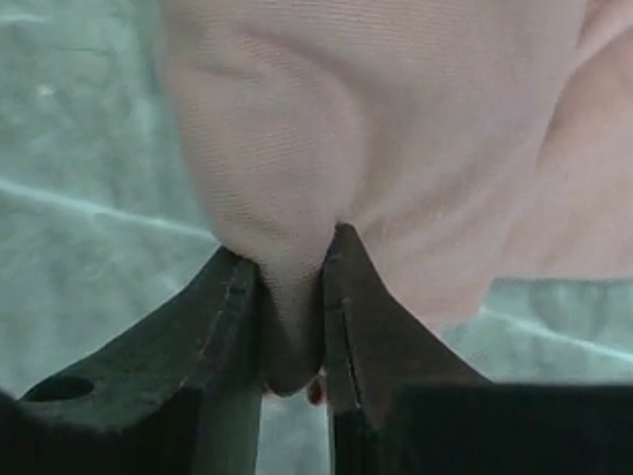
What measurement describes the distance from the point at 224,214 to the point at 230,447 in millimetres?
49

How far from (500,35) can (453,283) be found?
0.06 m

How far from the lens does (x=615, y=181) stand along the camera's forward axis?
18.3 centimetres

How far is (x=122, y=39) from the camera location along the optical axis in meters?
0.17

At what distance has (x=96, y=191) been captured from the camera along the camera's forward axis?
0.18 m

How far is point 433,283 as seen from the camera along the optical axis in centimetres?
17.3

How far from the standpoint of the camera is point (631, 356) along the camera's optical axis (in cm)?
21.0

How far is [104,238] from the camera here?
7.32 inches

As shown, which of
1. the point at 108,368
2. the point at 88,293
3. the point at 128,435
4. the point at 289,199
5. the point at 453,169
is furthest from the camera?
the point at 88,293

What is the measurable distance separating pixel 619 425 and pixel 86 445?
2.7 centimetres

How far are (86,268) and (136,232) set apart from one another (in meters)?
0.01

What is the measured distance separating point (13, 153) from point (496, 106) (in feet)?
0.35

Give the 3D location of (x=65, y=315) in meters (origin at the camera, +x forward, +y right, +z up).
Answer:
(0.191, -0.059, -0.018)

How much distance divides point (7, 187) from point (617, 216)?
0.14 meters

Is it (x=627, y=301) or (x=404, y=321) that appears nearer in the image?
(x=404, y=321)

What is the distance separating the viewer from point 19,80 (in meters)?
0.17

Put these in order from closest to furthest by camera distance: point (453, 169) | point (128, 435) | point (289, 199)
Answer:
point (128, 435) → point (289, 199) → point (453, 169)

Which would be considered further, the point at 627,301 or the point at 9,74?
the point at 627,301

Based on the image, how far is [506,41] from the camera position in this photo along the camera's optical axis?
0.500 feet

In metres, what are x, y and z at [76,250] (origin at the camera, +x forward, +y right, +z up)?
(0.186, -0.055, -0.003)

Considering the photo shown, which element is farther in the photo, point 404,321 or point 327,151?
point 327,151

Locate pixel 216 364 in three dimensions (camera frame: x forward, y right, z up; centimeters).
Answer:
(8.5, -1.0, -1.3)

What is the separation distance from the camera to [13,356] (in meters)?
0.19
